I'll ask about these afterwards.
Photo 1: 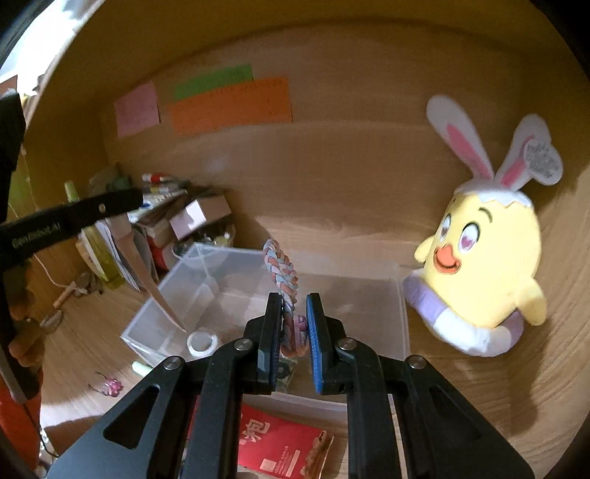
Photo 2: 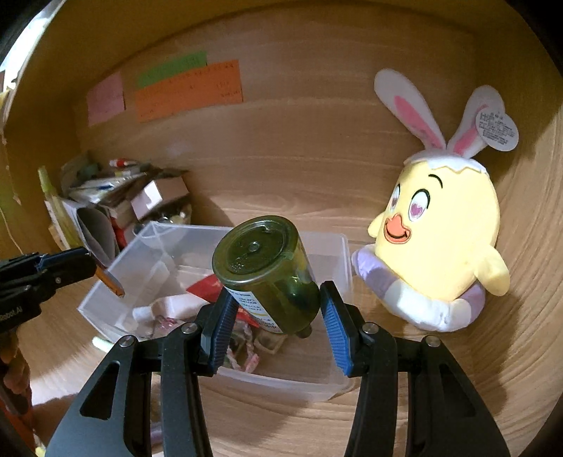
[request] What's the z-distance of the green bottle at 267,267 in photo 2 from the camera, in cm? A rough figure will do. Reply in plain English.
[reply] That's 8 cm.
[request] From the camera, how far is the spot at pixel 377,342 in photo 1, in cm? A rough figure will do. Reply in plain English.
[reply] Roughly 23 cm.
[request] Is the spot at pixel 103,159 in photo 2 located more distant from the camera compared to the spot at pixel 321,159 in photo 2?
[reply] Yep.
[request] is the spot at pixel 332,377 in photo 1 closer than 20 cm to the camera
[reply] Yep.
